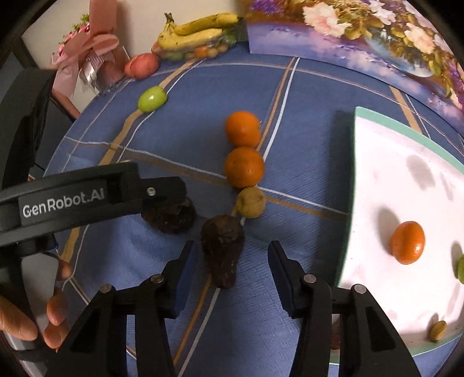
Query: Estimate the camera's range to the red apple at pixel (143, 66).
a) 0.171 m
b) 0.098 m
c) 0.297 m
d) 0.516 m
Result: c
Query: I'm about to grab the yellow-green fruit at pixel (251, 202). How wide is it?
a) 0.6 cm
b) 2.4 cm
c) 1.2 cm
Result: b
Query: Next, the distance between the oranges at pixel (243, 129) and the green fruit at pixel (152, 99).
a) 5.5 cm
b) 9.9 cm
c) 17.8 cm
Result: c
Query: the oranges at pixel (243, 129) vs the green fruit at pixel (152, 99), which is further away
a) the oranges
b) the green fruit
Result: b
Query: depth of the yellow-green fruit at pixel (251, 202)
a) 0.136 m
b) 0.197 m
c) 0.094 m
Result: a
